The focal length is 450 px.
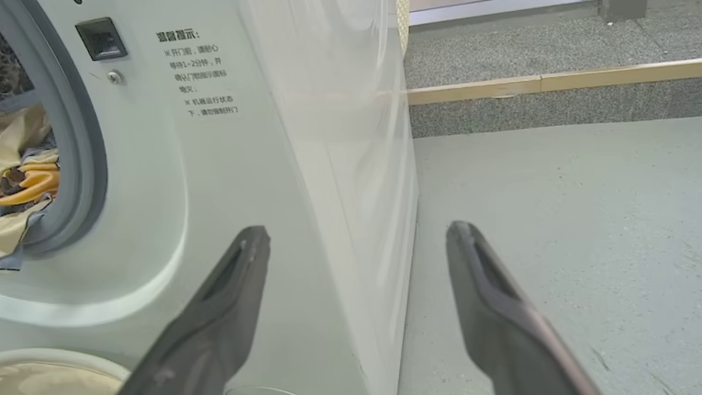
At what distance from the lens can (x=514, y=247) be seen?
68.8 centimetres

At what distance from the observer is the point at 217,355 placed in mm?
78

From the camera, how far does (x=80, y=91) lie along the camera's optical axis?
0.888 ft

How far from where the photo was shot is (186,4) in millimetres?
203

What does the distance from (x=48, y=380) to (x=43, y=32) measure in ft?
1.167

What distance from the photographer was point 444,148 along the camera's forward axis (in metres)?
0.924

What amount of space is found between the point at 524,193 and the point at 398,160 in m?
0.308

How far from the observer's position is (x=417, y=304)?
642 millimetres

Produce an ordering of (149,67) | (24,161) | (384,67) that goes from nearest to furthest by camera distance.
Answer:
(149,67)
(24,161)
(384,67)

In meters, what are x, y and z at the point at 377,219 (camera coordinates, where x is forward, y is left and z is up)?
(0.446, -0.026, -0.021)

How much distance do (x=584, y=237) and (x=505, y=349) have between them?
68.5cm

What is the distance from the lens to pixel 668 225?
0.662 metres

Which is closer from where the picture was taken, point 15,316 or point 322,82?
point 322,82

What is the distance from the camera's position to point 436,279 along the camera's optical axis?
0.666m

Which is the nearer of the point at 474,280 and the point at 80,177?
the point at 474,280

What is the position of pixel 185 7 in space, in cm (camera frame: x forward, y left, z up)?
(20.5, 7.6, 8.7)

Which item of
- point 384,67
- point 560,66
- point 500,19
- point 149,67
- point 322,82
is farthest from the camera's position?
point 500,19

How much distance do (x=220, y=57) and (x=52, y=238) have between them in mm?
262

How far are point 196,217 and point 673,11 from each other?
3.622 ft

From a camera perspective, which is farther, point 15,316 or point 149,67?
point 15,316

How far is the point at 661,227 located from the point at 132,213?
2.310 ft

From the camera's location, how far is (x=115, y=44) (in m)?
0.241

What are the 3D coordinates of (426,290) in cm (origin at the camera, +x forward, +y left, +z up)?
(65.8, -10.8, -13.4)
